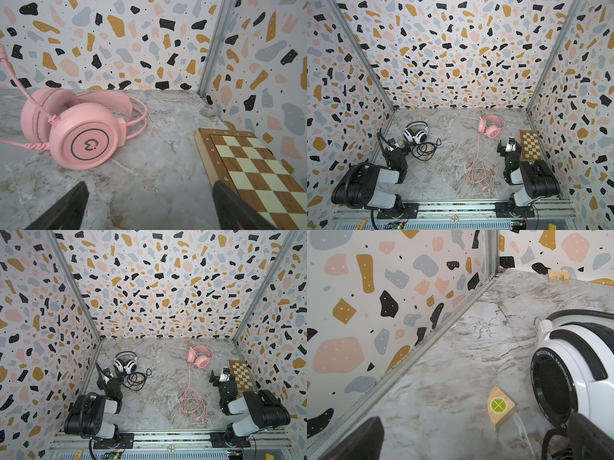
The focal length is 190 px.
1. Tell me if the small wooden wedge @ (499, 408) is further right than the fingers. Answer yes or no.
Yes.
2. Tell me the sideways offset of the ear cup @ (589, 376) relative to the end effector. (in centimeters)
Right: 8.2 cm.
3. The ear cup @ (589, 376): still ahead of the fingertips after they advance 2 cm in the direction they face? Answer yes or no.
Yes.
